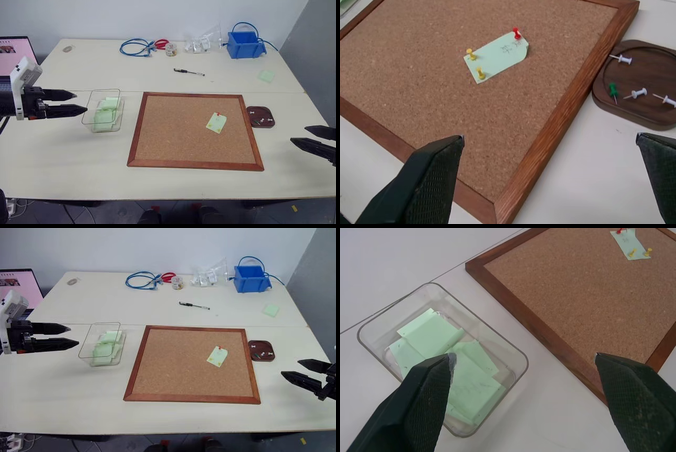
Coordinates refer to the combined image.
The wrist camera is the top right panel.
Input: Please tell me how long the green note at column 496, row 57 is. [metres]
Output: Approximately 0.075 metres.
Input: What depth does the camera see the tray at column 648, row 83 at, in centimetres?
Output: I'd estimate 24.6 centimetres.
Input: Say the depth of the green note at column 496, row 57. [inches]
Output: Maybe 11.7 inches.
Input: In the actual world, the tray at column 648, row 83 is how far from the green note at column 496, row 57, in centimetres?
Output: They're about 16.7 centimetres apart.
